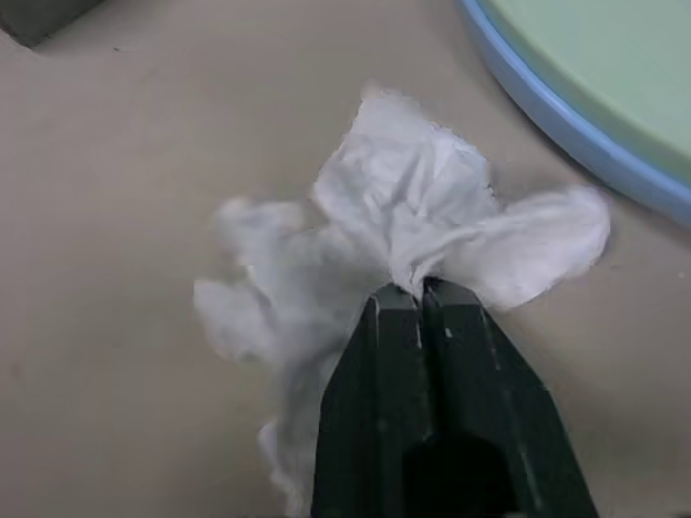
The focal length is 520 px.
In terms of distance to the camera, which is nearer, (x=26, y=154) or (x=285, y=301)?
(x=285, y=301)

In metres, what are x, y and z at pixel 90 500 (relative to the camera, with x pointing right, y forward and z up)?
(-0.048, 0.097, -0.045)

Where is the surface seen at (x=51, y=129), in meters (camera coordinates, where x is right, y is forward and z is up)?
(-0.074, 0.129, 0.033)

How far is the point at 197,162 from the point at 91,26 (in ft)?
0.178

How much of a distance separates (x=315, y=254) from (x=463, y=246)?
0.029 metres

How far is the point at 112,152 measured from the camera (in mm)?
127

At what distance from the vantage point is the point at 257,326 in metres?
0.096

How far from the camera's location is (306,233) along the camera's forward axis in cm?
10.1

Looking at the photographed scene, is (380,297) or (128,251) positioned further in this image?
(128,251)

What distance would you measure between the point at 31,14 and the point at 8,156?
3.6cm

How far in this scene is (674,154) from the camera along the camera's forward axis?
93 millimetres

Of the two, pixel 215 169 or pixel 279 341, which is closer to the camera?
pixel 279 341

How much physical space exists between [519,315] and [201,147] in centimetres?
8.5

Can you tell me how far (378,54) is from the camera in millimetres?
142

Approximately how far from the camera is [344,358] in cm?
7.5

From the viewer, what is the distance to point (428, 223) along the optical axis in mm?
99

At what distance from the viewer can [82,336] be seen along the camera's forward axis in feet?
0.357
